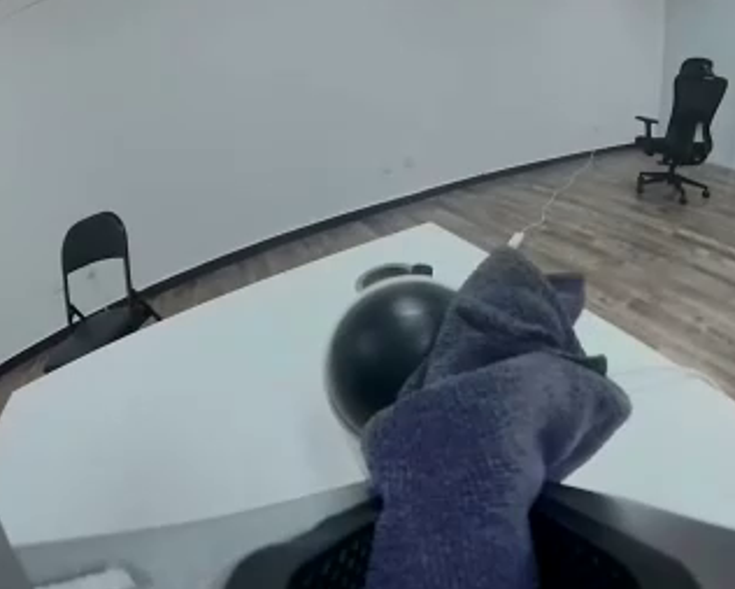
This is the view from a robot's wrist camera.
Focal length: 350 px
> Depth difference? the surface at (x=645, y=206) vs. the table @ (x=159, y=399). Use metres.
1.63 metres.
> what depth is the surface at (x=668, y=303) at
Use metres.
1.13 metres.
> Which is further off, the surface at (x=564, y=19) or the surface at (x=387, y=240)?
The surface at (x=564, y=19).
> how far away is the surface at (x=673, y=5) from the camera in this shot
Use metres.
2.20 metres.
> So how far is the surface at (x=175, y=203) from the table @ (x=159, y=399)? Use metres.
2.37 metres.
